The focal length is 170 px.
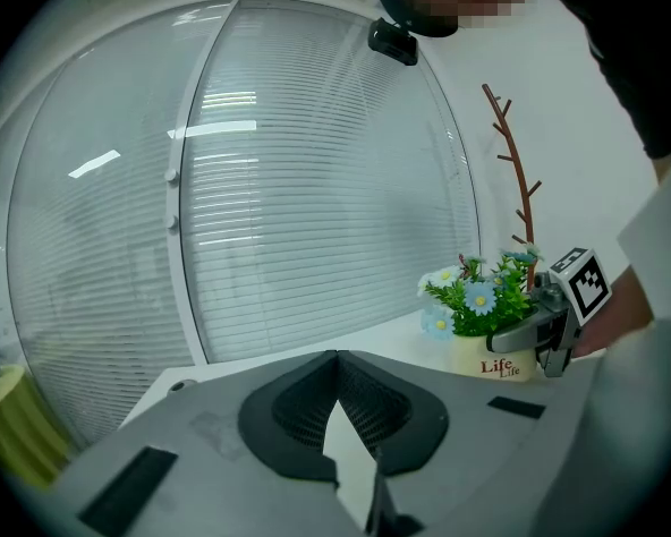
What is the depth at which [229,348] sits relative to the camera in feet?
1.14

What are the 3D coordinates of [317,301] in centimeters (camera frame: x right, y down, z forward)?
(-4.3, 8.3, 41.6)

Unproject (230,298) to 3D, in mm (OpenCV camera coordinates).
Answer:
(-235, 68, 345)

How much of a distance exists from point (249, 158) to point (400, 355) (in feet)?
1.84

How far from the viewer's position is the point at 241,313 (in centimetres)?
35.6

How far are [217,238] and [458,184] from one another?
34.12 inches

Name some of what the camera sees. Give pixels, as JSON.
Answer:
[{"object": "bare brown twig", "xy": [519, 182]}]

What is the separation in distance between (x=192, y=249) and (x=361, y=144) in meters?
0.51

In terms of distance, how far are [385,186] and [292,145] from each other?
277 mm

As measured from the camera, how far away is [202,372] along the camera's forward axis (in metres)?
0.29

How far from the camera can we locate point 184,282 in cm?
29.9

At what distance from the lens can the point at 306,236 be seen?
39.5 cm

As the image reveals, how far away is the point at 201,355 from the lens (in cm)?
31.2

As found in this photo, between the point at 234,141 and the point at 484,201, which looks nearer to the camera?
the point at 234,141

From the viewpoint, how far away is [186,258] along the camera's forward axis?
30.4cm

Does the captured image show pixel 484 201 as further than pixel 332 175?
Yes

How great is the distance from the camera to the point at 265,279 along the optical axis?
37.0 cm

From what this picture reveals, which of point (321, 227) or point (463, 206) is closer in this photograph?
point (321, 227)
